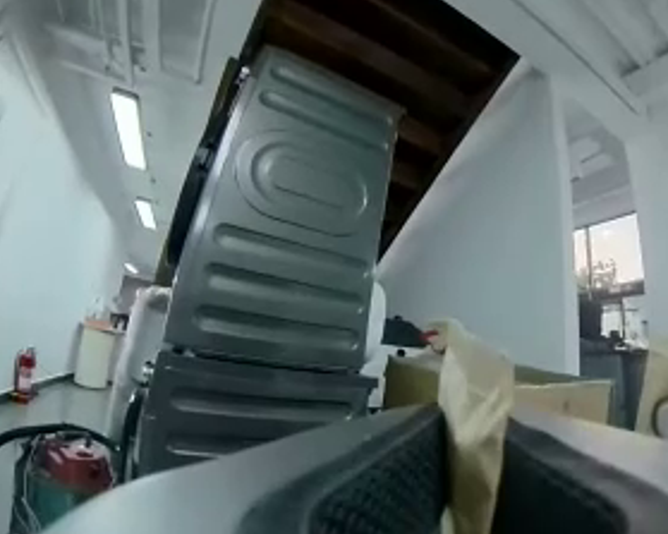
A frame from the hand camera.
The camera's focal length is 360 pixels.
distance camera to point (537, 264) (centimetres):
136
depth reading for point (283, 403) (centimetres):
84
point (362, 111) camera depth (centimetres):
103
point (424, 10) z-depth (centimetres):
146
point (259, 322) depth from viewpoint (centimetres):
85
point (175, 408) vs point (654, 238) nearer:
point (175, 408)
